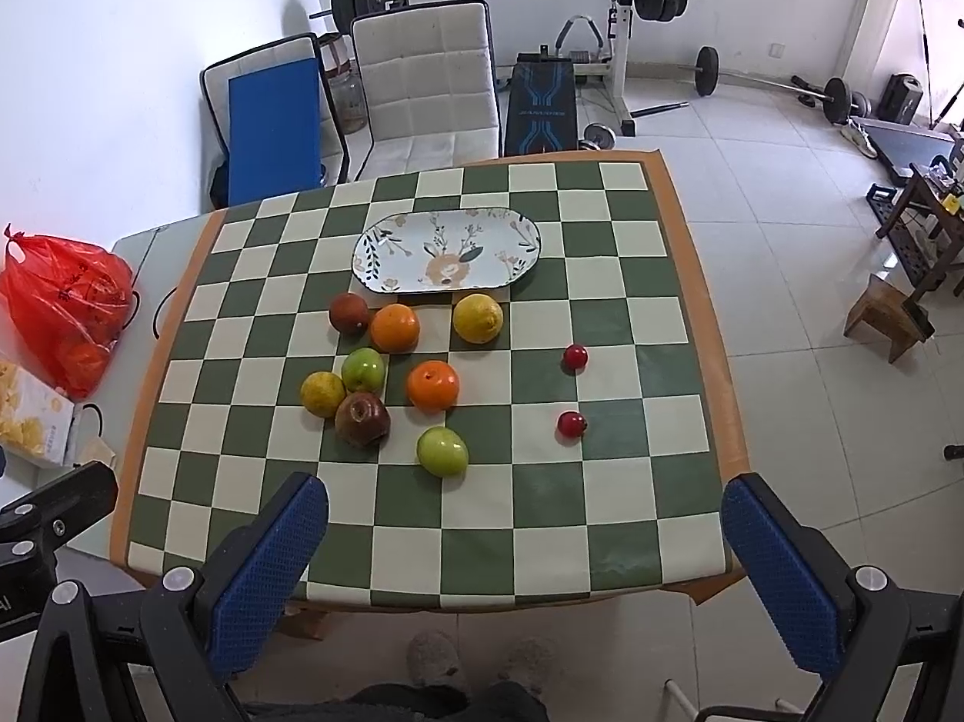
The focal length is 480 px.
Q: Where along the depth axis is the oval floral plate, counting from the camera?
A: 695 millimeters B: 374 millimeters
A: A
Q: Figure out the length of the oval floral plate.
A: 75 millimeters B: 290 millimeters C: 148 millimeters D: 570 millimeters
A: B
